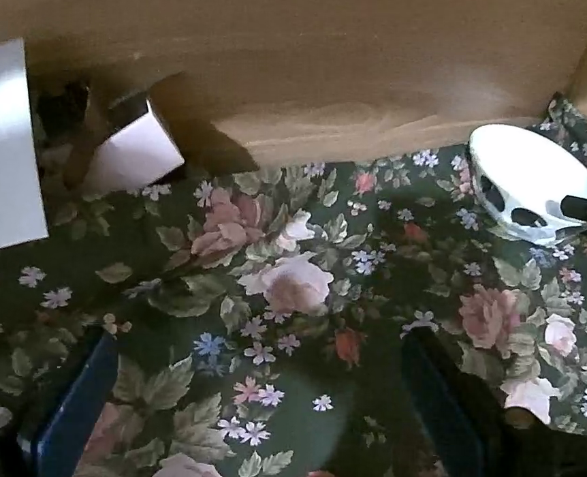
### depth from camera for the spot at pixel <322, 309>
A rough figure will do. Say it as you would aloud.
Two hundred fifty-four millimetres.

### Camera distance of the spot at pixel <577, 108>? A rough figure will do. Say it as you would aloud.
Three hundred seventy-six millimetres.

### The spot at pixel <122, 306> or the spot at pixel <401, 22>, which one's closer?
The spot at pixel <122, 306>.

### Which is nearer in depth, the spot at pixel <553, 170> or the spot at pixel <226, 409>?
The spot at pixel <226, 409>.

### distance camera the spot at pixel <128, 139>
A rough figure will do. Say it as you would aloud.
One hundred eighty-eight millimetres.

